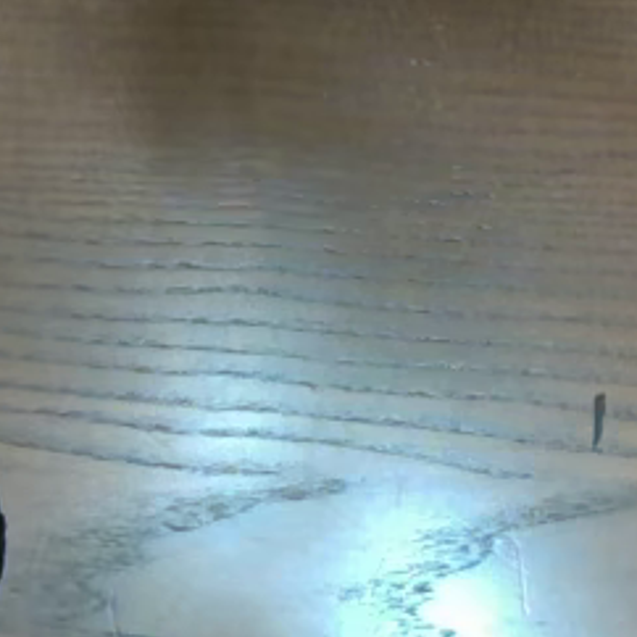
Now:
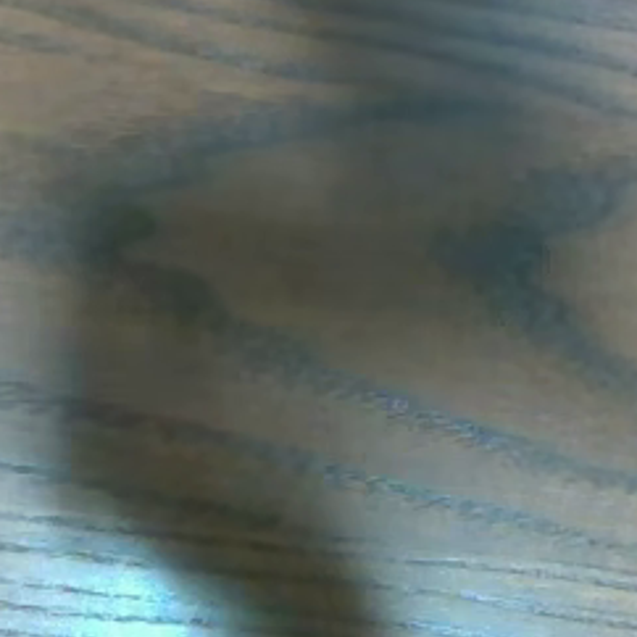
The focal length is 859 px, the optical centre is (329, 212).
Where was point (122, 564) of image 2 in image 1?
out of view
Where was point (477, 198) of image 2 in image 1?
[378, 558]
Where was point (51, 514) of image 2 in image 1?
out of view
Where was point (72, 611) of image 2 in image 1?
out of view
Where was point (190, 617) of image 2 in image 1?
out of view
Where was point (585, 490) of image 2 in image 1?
out of view
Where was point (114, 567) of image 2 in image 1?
out of view
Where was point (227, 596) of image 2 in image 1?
out of view
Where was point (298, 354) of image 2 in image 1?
out of view
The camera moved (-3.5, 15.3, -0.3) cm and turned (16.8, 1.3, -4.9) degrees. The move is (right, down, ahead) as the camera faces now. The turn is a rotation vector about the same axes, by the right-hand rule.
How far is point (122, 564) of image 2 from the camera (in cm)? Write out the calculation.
Same point in image 1: out of view, so can't triangulate
Depth: about 17.4 cm
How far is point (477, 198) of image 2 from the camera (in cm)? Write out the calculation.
Same point in image 1: (378, 558)
Lens distortion: small
With the camera's turn undone = (378, 558) rotated by (-16.8, -1.3, 4.9) degrees = (318, 903)
Disparity in y = 903 - 198 = 705 px
Pixels from centre = 903 - 212 = 691 px
Depth = (focal length * move down - pixels from centre * move ahead) / disparity = (859 * 15.3 - 691 * (-0.3)) / 705 = (13142.7 - (-207.3)) / 705 = 13350 / 705 = 18.9 cm
